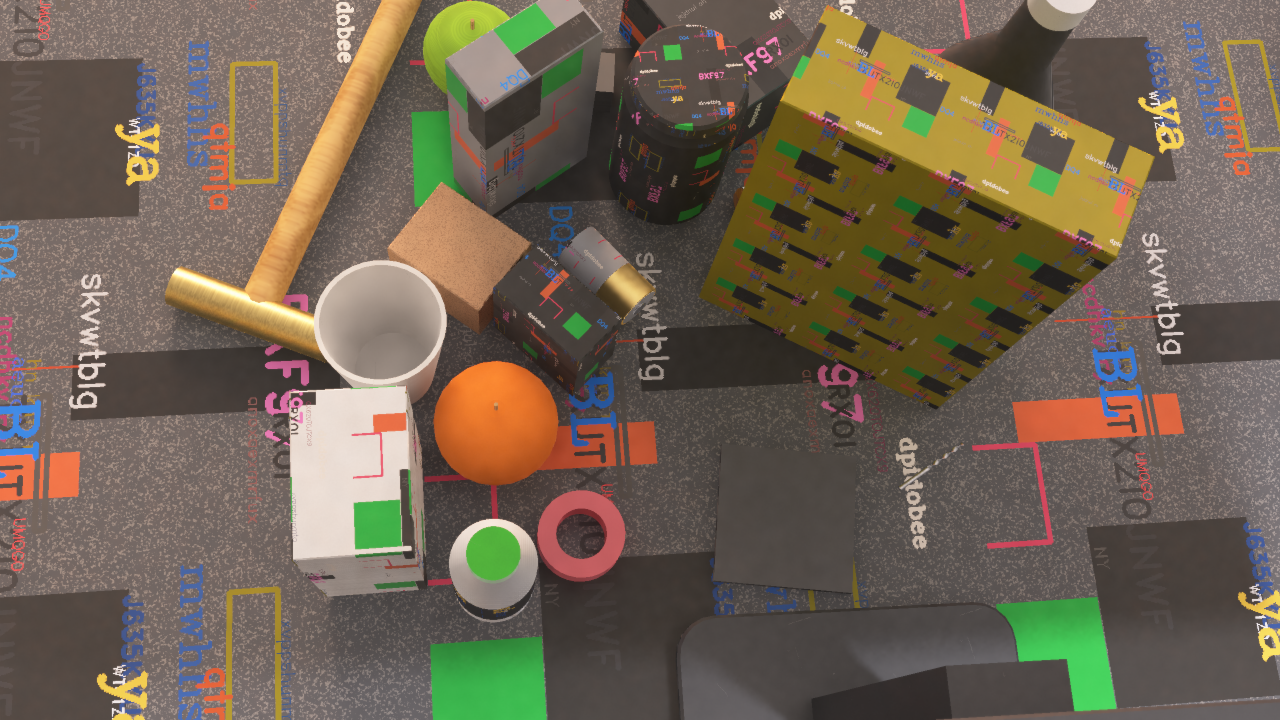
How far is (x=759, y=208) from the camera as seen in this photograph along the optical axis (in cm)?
77.4

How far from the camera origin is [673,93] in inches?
32.03

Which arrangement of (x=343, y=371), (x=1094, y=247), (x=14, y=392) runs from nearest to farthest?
(x=1094, y=247) < (x=343, y=371) < (x=14, y=392)

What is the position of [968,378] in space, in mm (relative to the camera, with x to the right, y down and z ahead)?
(206, 12, 857)

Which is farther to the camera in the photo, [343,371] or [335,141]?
[335,141]

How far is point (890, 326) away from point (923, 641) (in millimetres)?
204

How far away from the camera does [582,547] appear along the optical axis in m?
0.877

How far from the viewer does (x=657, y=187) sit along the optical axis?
88.5 centimetres

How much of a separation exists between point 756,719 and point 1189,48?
59.9 centimetres

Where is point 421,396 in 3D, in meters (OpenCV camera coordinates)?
(-0.142, 0.024, 0.891)

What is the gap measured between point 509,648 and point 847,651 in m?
0.213

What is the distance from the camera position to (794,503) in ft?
2.931

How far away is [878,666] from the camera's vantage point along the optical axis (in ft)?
2.832

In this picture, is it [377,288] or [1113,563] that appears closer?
[377,288]

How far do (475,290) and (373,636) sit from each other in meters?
0.225

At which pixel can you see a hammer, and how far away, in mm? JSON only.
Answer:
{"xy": [301, 205], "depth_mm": 898}

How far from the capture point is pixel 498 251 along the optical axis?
2.874ft

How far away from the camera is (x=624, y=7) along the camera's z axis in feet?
3.125
